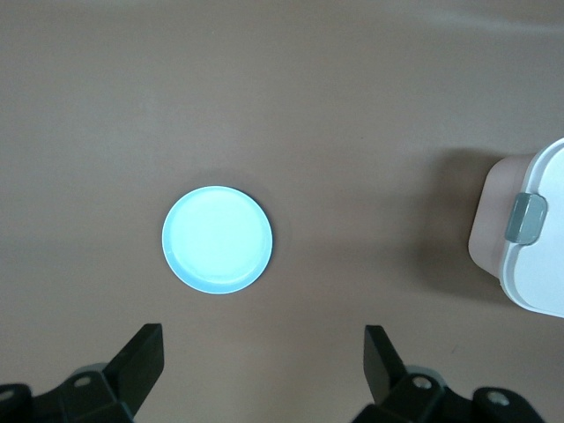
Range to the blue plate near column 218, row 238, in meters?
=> 0.587 meters
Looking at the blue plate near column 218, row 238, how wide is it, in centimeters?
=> 18.8 centimeters
